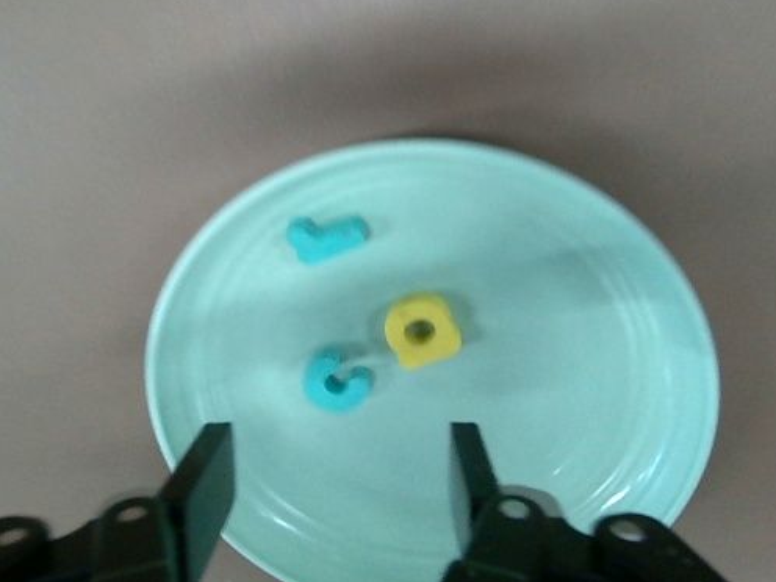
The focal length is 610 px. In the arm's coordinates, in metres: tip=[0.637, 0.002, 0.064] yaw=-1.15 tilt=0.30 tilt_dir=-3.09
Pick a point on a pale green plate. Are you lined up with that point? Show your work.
Pale green plate: pixel (625, 294)
Where the gripper would land: (369, 328)
Error right in the picture ~ 0.086 m
Error up in the picture ~ 0.022 m
Picture right, in the arm's axes = (cos(yaw), sin(yaw)) = (cos(-1.15), sin(-1.15)) = (0.408, -0.913)
Picture up, in the arm's axes = (-sin(yaw), cos(yaw)) = (0.913, 0.408)
Move = error right * picture right + error up * picture up = 0.086 * (0.408, -0.913) + 0.022 * (0.913, 0.408) = (0.055, -0.070) m
Goal = tip + move = (0.637, 0.002) + (0.055, -0.070) = (0.692, -0.068) m
Distance to move = sqrt(0.055**2 + (-0.070)**2) = 0.089 m
Lined up (within 0.02 m)? 0.089 >= 0.02, so no
